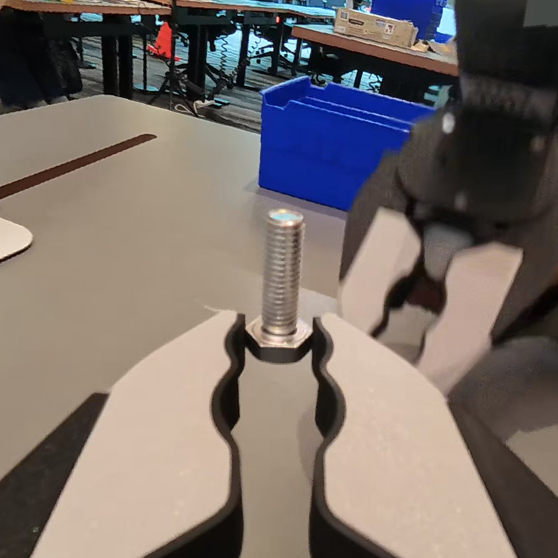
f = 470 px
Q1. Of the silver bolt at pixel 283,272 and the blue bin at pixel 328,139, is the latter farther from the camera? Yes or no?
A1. Yes.

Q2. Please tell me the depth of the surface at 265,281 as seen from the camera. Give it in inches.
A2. I'd say 4.7 in.

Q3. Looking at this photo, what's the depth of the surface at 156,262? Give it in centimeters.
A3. Maybe 39.2 cm.

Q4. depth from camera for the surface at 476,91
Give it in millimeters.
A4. 217 mm, roughly.

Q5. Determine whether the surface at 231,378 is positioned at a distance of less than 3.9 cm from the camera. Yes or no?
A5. No.

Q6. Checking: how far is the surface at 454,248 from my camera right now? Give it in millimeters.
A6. Maybe 238 mm.

